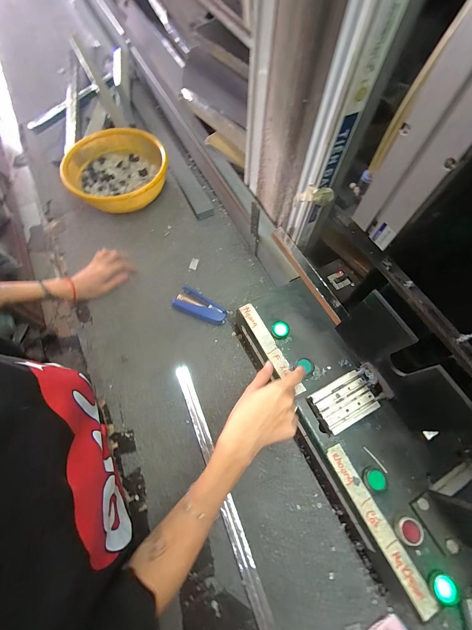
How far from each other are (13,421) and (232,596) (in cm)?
38.0

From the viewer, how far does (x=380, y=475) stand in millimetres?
339

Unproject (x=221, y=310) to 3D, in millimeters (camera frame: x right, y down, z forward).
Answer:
(-29, -9, 507)

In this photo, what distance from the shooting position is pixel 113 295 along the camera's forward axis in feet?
1.736

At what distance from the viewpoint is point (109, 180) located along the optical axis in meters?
0.622

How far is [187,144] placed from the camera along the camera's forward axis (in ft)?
2.279

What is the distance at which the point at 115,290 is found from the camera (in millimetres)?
531

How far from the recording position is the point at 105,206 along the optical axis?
567mm

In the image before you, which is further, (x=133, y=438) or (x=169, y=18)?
(x=169, y=18)

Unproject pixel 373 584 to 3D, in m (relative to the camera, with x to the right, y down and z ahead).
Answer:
(0.195, 0.381, 0.367)

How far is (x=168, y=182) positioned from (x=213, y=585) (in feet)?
2.572

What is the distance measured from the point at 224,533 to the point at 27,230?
1.958 metres

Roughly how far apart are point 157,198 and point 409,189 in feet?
1.857

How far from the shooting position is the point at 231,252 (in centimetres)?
58.4

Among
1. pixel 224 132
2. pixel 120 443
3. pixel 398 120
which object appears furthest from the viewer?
pixel 224 132

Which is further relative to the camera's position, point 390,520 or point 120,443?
point 120,443

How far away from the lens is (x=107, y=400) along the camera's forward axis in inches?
18.09

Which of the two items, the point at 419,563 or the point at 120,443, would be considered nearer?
the point at 419,563

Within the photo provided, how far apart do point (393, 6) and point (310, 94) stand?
102 mm

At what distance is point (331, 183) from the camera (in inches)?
14.63

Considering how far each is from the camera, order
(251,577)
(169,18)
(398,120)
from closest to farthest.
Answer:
(398,120)
(251,577)
(169,18)

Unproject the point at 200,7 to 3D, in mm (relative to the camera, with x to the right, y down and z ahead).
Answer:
(-76, -653, 550)

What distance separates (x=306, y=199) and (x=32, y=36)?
111.4 cm
